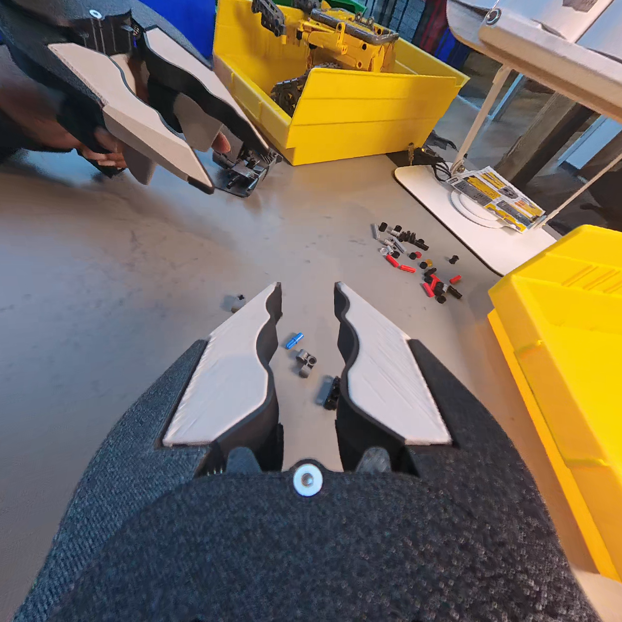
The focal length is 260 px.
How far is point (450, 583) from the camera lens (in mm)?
40

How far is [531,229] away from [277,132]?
0.355 m

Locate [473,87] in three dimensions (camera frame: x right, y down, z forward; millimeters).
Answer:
(2203, -3029, 3538)

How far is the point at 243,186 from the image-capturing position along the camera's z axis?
289mm

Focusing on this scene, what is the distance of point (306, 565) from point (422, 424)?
0.130 feet

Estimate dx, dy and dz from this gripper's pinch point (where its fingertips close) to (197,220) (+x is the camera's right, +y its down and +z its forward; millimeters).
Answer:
(-108, -72, 97)

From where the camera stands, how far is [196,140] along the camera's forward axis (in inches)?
8.82

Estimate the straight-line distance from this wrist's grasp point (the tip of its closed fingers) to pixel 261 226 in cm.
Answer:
14.1

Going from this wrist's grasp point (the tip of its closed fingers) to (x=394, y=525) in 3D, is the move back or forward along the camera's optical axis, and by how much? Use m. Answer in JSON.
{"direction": "back", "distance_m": 0.107}

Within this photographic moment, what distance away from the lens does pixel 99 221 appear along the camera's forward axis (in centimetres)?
22.3

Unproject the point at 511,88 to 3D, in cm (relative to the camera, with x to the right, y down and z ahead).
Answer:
(223.5, -248.8, 291.5)

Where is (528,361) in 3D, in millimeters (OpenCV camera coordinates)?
(163, 38, 196)

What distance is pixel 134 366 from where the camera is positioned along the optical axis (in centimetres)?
16.7

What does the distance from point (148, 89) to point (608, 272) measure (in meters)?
0.397

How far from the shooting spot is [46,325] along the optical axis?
0.169 meters

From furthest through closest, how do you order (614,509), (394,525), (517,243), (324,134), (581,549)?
1. (517,243)
2. (324,134)
3. (581,549)
4. (614,509)
5. (394,525)

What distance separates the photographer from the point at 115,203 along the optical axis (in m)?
0.237

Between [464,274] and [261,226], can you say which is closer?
[261,226]

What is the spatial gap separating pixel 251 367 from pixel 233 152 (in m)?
0.278

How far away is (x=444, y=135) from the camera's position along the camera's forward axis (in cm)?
229.6

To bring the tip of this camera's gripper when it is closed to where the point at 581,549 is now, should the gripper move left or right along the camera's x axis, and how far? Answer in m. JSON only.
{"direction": "right", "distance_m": 0.171}

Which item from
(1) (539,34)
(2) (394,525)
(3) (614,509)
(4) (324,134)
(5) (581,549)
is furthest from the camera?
(4) (324,134)

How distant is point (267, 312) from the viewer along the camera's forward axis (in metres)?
0.108

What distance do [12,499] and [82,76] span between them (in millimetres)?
217

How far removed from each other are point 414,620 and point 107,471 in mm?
62

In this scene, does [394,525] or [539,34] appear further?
[539,34]

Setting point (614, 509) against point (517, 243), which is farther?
point (517, 243)
